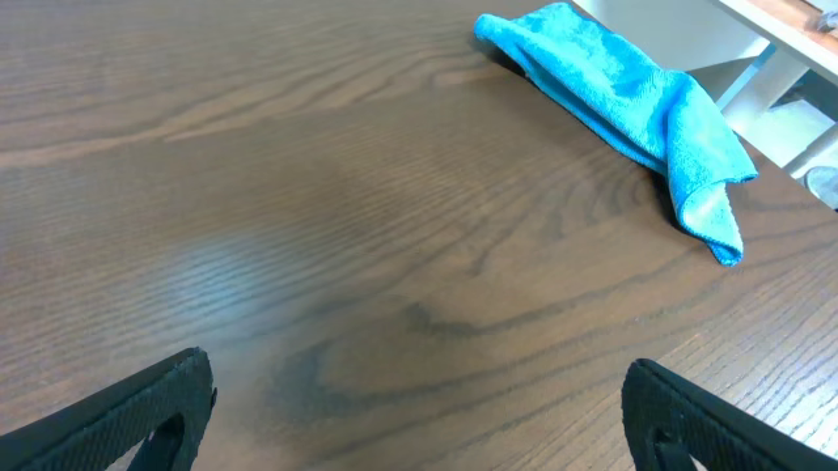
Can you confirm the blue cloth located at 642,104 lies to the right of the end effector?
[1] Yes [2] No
1
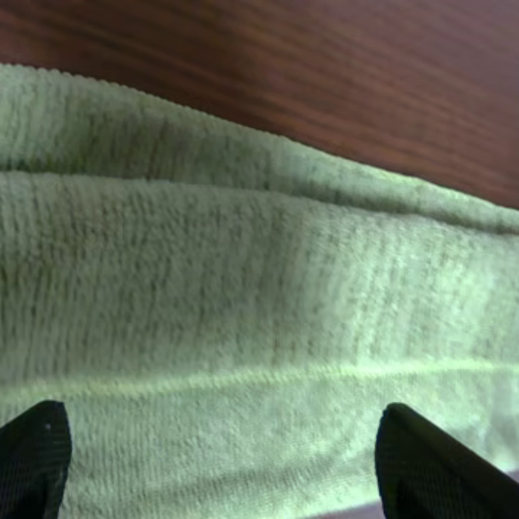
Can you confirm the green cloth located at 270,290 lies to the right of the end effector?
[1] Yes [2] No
1
